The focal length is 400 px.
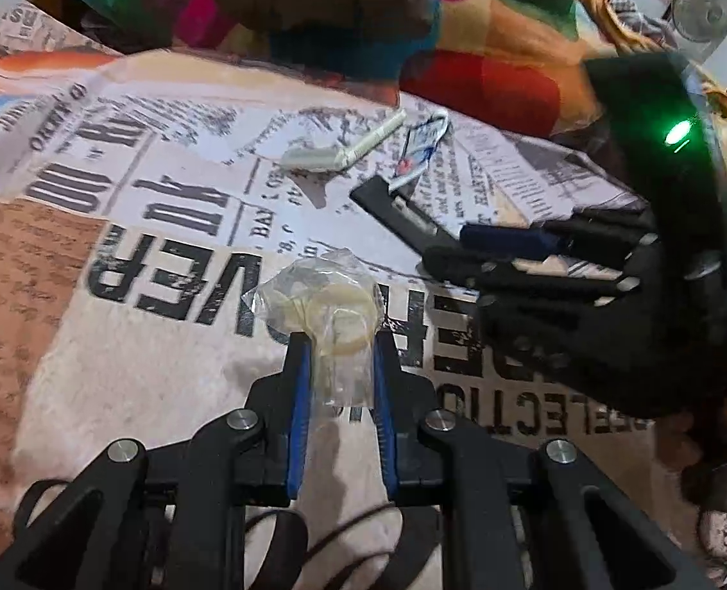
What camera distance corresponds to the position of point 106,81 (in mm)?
222

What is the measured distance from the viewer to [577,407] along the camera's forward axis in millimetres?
189

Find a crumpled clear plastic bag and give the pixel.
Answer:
(323,308)

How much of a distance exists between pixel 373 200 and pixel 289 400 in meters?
0.152

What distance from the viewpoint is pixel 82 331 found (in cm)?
14.3

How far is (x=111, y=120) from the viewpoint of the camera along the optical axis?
207 mm

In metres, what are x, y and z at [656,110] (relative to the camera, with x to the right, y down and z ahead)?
(0.070, -0.040, 0.066)

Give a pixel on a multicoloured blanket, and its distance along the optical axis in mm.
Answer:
(502, 77), 343 mm

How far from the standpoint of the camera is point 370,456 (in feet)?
0.505

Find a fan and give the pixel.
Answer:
[705, 1]

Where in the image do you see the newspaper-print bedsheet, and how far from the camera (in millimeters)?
(86, 218), 170 millimeters

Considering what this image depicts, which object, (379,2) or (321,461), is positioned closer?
(321,461)

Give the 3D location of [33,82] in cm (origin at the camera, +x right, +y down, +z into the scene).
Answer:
(-26.7, -16.2, 19.7)

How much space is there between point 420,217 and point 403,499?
175mm

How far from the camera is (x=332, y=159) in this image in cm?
22.3

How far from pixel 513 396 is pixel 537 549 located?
13.4 cm

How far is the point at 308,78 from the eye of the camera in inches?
10.76

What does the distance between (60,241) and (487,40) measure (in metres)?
0.406

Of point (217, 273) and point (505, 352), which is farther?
point (217, 273)

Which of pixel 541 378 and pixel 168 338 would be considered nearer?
pixel 168 338

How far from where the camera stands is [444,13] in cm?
30.8
